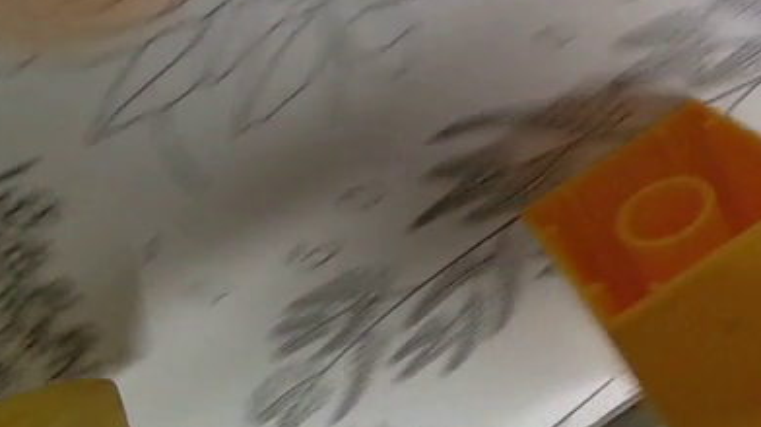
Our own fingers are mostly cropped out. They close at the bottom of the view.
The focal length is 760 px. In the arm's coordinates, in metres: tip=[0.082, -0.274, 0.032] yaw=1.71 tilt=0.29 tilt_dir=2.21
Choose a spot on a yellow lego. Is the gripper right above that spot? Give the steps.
Yellow lego: at (715, 286)
Spot straight below the gripper: (435, 317)
Gap right in the image ≈ 0.027 m
Gap up in the image ≈ 0.017 m
Image right, in the arm's axes = (cos(yaw), sin(yaw)) = (cos(1.71), sin(1.71)) = (-0.139, 0.990)
Image up, in the arm's axes = (-sin(yaw), cos(yaw)) = (-0.990, -0.139)
Move = gap right · image right + gap up · image up = 0.027 · (-0.139, 0.990) + 0.017 · (-0.990, -0.139) = (-0.021, 0.024) m
New position = tip + move = (0.082, -0.274) + (-0.021, 0.024) = (0.061, -0.250) m
Distance to move = √((-0.021)² + 0.024²) = 0.032 m
Lined up (within 0.02 m)? 0.032 ≥ 0.02, so no
